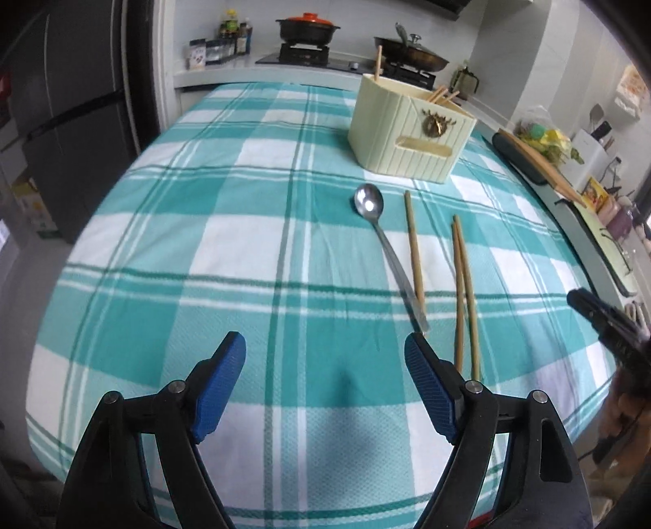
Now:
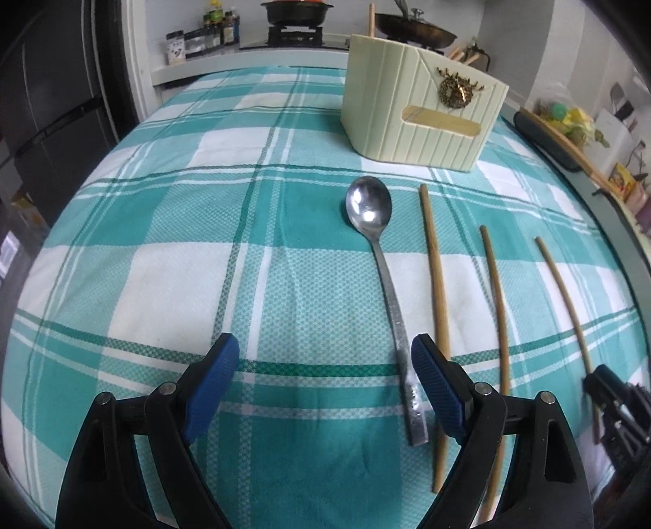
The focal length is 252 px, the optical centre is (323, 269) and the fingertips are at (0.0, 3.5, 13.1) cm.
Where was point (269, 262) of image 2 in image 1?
[310, 230]
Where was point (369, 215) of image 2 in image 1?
[369, 207]
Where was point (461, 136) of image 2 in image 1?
[437, 157]
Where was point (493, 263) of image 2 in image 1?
[462, 246]
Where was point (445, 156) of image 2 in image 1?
[425, 172]
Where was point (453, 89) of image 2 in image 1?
[432, 124]
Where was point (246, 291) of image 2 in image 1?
[298, 246]
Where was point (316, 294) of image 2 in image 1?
[341, 250]
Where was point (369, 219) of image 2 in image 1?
[370, 209]
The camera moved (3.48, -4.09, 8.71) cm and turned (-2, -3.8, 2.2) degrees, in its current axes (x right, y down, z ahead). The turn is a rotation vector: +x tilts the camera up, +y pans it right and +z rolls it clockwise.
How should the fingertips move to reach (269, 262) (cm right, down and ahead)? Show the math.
Match in image 1: (310, 230)
Lens distortion: small
Without the rotation = (310, 230) rotated by (2, 3.8, -2.2) degrees = (325, 221)
Disparity in x = 325 - 269 = 56 px
Pixels from centre = 325 - 323 = 2 px
Depth = (focal length × move right - pixels from centre × move ahead) / disparity = (252 × 3.48 - 2 × 8.71) / 56 = (876.96 - 17.42) / 56 = 859.54 / 56 = 15.3 cm
Right of the camera = (x - centre x) × depth / focal length = (269 - 323) × 15.3 / 252 = -3.3 cm
Down from the camera = (y - centre y) × depth / focal length = (262 - 269) × 15.3 / 252 = -0.4 cm
From the fingertips = (right, down, depth) - fingertips = (-3.3, -0.4, 15.3) - (0.0, 3.5, 13.1) = (-3.3, -3.9, 2.2) cm
Would closing now pinch that exact spot? no
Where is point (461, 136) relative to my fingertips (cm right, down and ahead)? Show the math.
Match in image 1: (437, 157)
Lens distortion: too large to triangulate
Depth by eye ≈ 20.3 cm
Right of the camera ≈ 14.2 cm
Down from the camera ≈ -13.7 cm
From the fingertips = (right, down, depth) - fingertips = (14.2, -13.7, 20.3) - (0.0, 3.5, 13.1) = (14.2, -17.2, 7.2) cm
Would closing now pinch that exact spot? no
